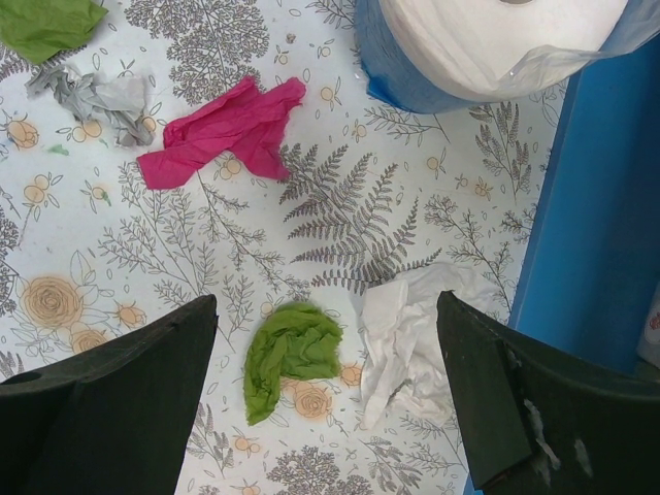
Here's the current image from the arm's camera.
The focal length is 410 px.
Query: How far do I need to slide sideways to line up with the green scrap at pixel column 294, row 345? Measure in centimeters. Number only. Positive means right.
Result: -2.5
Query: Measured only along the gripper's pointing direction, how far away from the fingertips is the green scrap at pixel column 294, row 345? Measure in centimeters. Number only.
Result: 5.7
